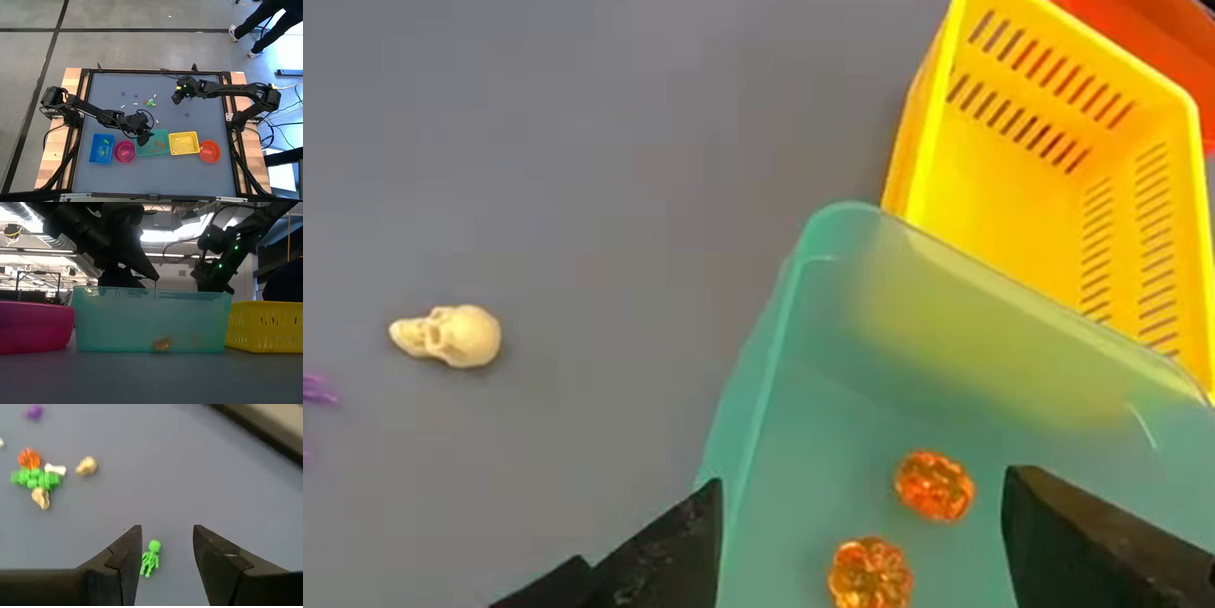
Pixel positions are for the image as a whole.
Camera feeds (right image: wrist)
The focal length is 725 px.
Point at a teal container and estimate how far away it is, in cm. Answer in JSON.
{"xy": [955, 522], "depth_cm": 22.5}
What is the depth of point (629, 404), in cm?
19.9
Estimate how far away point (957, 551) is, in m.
0.221
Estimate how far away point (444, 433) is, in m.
0.176
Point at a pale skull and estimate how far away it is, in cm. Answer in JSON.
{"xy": [444, 332], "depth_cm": 17.4}
